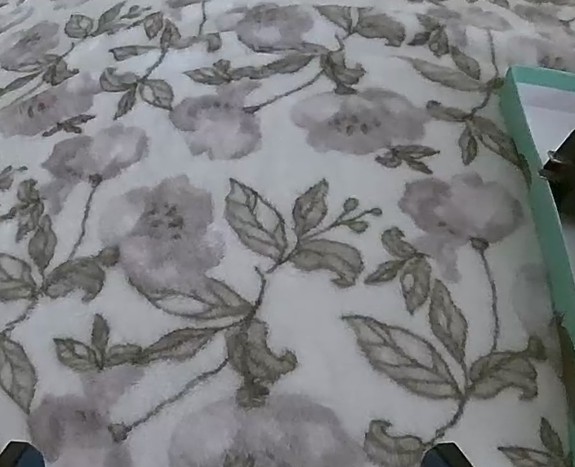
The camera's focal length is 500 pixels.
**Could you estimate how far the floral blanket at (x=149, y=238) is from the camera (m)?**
0.250 m, roughly.

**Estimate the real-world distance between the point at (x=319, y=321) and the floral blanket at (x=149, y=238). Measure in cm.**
I get 9.6 cm.

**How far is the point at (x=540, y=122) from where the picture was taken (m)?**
The camera is 0.285 m from the point at (x=540, y=122).

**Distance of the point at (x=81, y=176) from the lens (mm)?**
Estimated at 277 mm.

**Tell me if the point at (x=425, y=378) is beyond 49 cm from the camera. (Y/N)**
N

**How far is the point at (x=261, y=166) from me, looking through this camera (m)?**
0.274 m.

